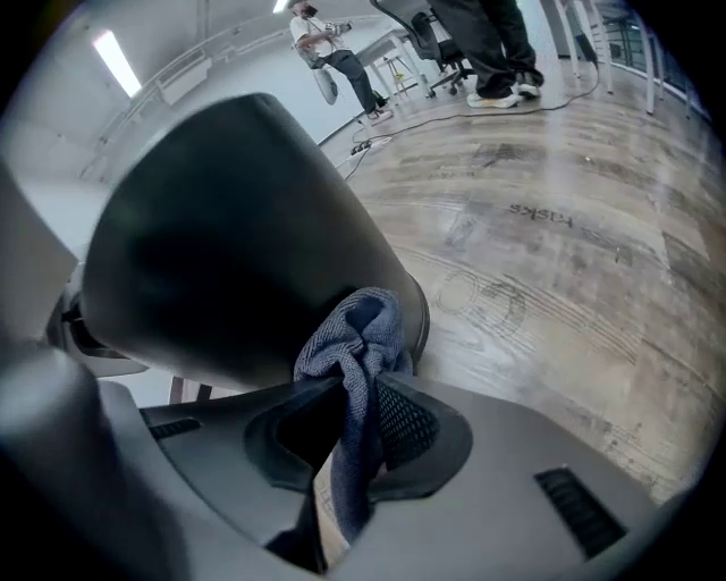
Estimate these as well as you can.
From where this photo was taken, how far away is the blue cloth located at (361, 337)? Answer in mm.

106 millimetres

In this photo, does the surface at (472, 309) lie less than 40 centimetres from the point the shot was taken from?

yes

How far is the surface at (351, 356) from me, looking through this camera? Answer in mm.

96 millimetres

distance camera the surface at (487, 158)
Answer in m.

0.285 metres

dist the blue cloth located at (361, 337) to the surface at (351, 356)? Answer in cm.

1.5 centimetres

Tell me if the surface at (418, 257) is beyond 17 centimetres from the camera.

yes

